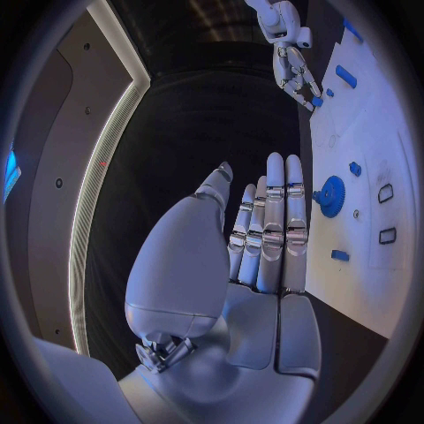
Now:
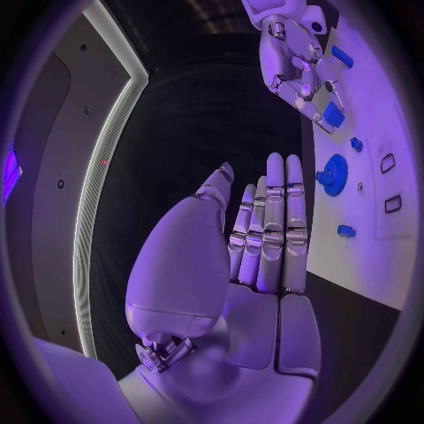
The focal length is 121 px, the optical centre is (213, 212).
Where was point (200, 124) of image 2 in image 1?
[200, 132]
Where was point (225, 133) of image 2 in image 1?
[224, 142]
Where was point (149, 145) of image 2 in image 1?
[149, 149]
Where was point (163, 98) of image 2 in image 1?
[164, 102]
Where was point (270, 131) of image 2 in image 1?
[269, 141]
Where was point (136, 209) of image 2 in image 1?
[134, 213]
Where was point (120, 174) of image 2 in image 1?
[119, 177]
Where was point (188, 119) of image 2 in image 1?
[188, 125]
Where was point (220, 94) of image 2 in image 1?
[220, 101]
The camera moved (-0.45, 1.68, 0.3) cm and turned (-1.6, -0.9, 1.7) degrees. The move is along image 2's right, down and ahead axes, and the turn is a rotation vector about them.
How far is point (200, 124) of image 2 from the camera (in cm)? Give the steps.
In image 1: (200, 132)
Lens distortion: too large to triangulate
Depth by eye: about 63.3 cm
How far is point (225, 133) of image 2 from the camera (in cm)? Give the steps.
In image 1: (224, 142)
Lens distortion: too large to triangulate
Depth by eye: about 58.5 cm
